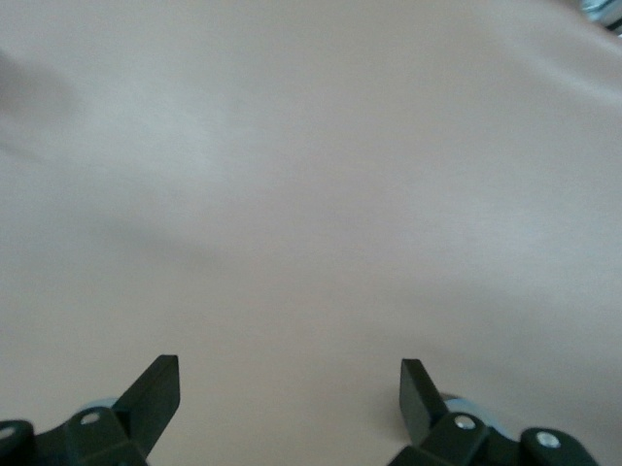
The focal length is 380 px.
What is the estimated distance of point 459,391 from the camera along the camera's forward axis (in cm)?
50.5

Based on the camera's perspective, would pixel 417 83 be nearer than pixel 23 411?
Yes

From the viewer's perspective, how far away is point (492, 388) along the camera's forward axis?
50.2 cm

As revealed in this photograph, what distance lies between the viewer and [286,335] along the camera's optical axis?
510 mm

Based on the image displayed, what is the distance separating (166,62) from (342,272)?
1.178 feet

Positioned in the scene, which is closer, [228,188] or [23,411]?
[228,188]

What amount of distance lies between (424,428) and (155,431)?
9.0 centimetres

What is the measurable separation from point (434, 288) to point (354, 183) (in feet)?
0.57

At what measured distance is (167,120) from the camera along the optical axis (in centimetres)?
49.5

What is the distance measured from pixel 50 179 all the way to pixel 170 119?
18.6 cm

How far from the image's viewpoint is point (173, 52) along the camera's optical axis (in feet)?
1.60

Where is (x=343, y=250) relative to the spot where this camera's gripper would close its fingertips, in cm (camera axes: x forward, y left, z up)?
(33.4, -4.9, 4.4)

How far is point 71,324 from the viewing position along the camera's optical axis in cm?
52.1

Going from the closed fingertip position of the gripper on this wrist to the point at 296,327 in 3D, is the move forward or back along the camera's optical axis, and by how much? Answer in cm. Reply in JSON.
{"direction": "forward", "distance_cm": 34.4}

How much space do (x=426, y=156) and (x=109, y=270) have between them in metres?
0.45

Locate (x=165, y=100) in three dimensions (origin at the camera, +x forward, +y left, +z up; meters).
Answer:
(0.493, 0.195, 0.180)

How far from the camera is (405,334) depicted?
502 mm

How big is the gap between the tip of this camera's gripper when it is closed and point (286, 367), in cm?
36.8

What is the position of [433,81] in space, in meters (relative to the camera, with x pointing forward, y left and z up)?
(0.475, -0.152, 0.198)

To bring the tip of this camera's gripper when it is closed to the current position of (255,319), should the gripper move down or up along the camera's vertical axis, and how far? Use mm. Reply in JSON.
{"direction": "down", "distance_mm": 50}

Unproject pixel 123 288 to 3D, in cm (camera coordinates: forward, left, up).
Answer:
(51.4, 26.1, -7.1)

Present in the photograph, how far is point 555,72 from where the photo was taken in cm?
46.4

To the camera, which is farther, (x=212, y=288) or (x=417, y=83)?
(x=212, y=288)

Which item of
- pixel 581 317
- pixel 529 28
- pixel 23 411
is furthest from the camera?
pixel 23 411

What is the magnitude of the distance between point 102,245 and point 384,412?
447mm

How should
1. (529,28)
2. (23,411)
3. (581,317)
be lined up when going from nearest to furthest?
1. (529,28)
2. (581,317)
3. (23,411)

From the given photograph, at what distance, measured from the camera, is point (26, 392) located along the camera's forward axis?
1.743ft
